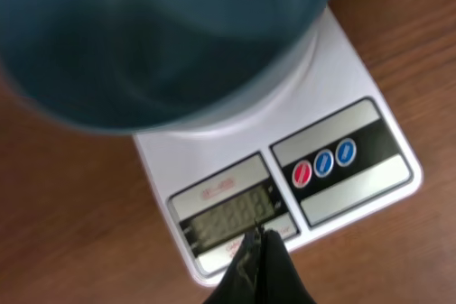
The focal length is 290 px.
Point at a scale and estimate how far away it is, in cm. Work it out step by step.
Pixel: (299, 165)
Edges: (164, 214), (381, 94)
Apparent span = sqrt((381 - 164)^2 + (214 - 94)^2) = 248 px
True span ≈ 15.4 cm
Distance = focal length * true span / apparent span = 290 * 15.4 / 248 = 18.0 cm
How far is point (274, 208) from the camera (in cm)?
17.8
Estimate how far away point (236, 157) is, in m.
0.18
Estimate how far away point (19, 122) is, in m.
0.25
